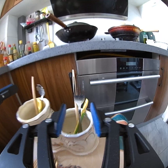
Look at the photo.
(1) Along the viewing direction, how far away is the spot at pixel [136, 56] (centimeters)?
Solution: 38.5
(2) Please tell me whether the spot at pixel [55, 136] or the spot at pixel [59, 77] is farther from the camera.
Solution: spot at pixel [59, 77]
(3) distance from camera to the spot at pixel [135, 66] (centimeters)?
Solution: 37.8
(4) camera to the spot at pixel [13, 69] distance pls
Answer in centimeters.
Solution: 36.4
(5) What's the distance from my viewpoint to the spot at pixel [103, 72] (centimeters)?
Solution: 39.4
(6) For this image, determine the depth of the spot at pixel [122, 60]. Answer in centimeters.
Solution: 36.7
